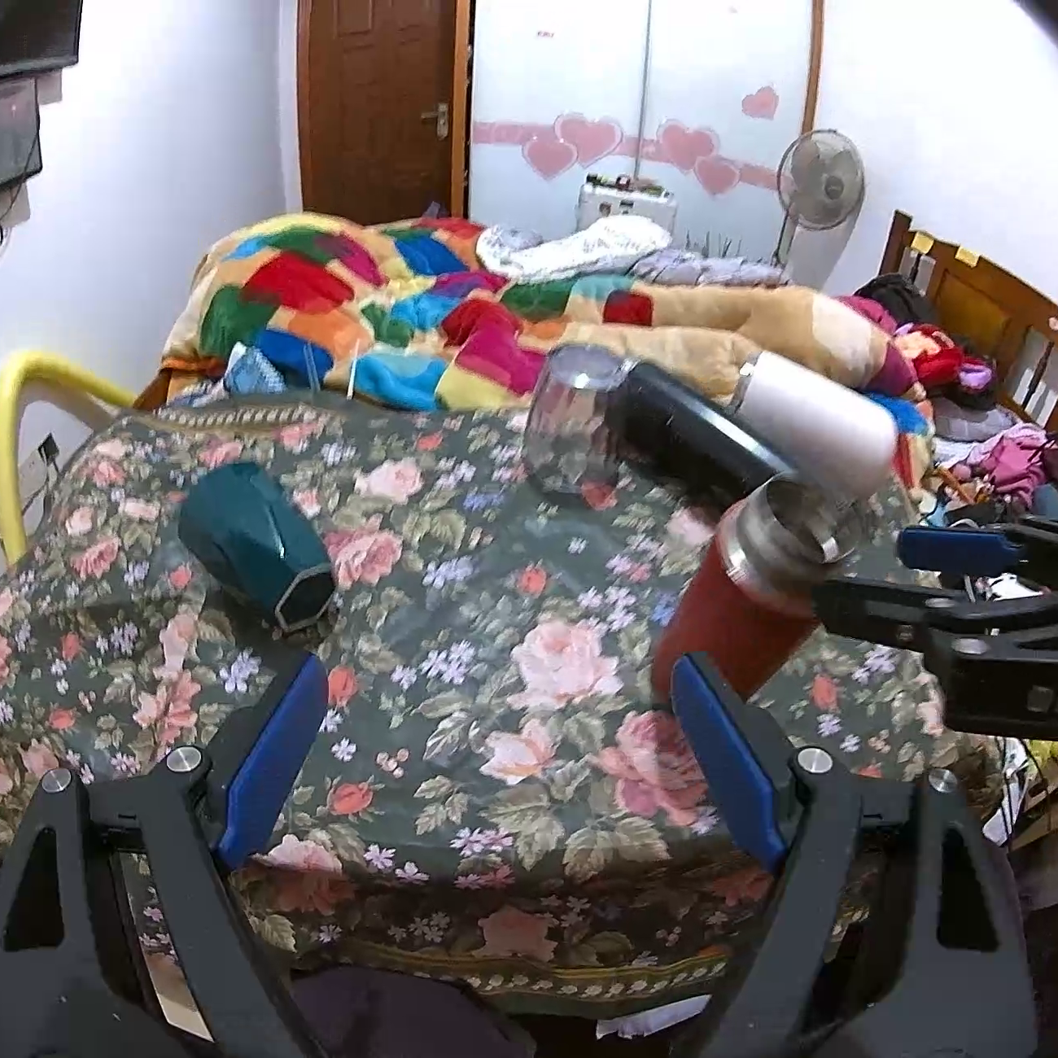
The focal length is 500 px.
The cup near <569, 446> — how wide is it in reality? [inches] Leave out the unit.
2.2
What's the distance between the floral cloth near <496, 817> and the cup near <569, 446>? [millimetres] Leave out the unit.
232
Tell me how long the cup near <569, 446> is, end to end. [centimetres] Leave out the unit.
10.5
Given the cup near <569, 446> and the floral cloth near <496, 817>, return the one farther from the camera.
cup
